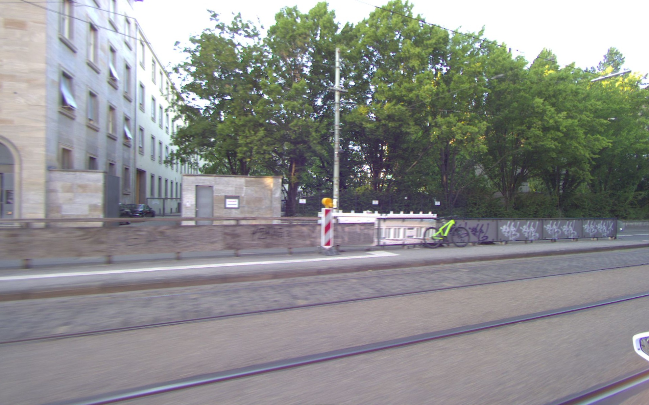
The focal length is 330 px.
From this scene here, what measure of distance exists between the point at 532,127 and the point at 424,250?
53.3ft

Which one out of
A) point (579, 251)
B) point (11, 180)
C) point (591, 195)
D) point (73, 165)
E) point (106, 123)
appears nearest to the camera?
point (579, 251)

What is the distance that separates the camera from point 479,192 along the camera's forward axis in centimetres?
2603

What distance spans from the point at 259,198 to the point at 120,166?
616 inches

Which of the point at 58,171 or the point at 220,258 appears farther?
the point at 58,171

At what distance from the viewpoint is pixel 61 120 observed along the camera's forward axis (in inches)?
747

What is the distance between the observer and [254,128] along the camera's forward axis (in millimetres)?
19747

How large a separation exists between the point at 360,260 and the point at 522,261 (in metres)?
4.26

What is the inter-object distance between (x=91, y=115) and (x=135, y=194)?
12760 millimetres

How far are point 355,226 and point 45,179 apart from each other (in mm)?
17531

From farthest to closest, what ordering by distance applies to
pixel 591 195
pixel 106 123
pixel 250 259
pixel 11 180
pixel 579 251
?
pixel 591 195, pixel 106 123, pixel 11 180, pixel 579 251, pixel 250 259

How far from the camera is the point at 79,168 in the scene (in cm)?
1797

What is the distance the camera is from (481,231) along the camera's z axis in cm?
1220

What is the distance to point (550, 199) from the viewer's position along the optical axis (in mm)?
28467

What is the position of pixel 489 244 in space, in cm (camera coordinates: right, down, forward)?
(535, 126, 1097)

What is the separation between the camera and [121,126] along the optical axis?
28224 millimetres

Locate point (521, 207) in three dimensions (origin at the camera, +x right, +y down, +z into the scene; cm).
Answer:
(1613, 21, 2763)

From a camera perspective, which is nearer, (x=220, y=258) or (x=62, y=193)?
(x=220, y=258)

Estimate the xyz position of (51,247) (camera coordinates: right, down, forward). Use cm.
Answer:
(-580, 86, 701)

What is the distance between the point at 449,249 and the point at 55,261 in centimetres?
1054

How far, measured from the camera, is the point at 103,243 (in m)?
7.40

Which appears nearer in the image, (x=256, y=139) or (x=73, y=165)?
(x=256, y=139)

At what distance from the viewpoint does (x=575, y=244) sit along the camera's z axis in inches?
455
